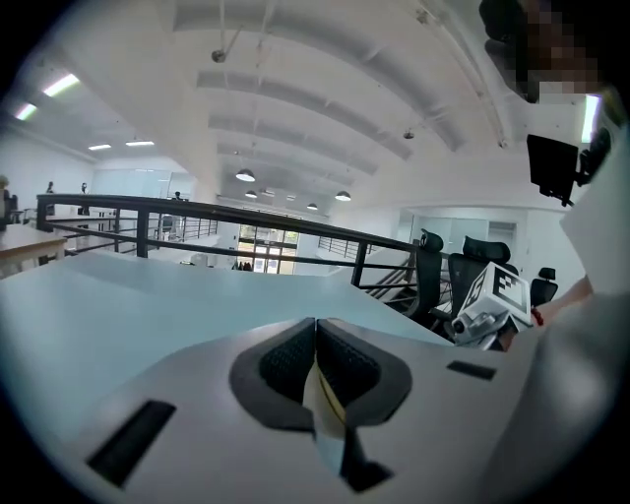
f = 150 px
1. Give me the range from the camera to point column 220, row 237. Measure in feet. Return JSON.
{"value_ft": 20.2}
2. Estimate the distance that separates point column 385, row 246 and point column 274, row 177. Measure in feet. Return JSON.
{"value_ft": 18.9}
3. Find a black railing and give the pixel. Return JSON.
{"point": [197, 213]}
